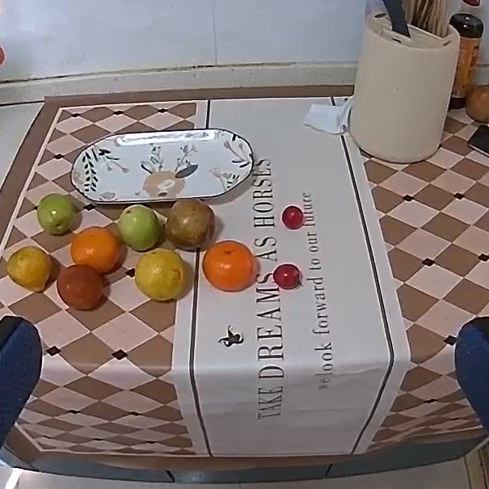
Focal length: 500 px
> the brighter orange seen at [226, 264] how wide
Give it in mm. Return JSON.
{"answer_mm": 65}
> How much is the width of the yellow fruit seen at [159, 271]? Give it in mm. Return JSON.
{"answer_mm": 62}
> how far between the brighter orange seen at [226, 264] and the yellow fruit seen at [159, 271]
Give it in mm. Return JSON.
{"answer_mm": 81}
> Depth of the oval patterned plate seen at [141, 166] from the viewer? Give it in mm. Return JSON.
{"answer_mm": 773}
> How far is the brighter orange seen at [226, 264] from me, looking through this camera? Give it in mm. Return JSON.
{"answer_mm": 590}
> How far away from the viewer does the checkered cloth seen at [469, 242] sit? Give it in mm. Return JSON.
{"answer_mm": 645}
